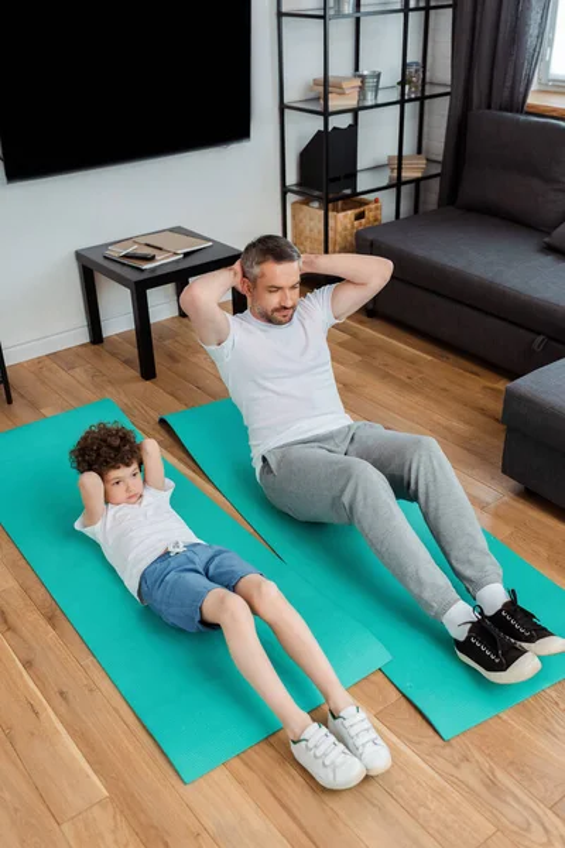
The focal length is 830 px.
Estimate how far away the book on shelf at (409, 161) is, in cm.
422.7
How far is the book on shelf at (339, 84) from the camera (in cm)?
371.3
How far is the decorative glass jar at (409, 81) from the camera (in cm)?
403.9
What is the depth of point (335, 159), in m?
3.934
